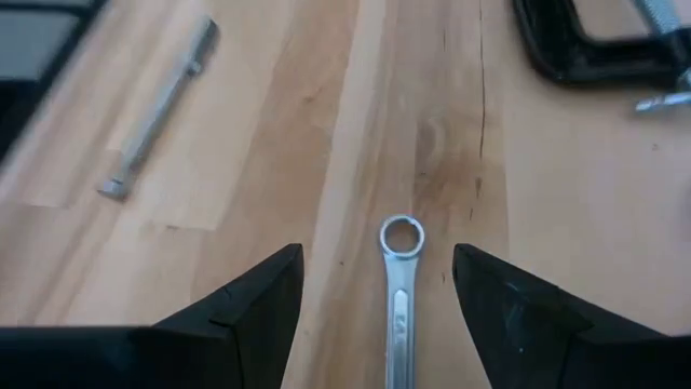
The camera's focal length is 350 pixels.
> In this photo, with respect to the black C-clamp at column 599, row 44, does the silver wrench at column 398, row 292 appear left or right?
Left
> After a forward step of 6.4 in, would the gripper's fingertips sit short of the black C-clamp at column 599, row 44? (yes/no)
No
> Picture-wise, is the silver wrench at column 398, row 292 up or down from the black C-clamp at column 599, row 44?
Down
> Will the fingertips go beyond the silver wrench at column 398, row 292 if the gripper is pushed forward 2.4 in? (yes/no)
Yes
